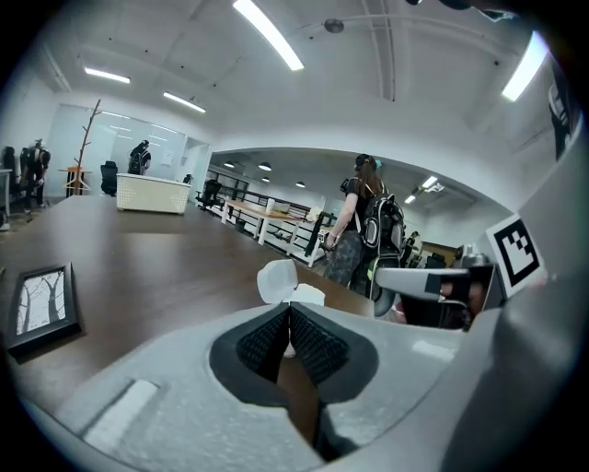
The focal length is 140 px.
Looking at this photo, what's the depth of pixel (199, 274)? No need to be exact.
24 cm
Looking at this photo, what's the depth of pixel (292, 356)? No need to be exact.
14 cm
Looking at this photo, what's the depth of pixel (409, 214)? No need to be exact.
389 cm
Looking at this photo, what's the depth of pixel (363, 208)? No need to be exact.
93 cm
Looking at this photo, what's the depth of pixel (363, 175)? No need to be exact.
93 cm
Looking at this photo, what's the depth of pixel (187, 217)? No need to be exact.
58 cm
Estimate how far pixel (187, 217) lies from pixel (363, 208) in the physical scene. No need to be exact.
109 cm
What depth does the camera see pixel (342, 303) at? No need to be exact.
29 cm
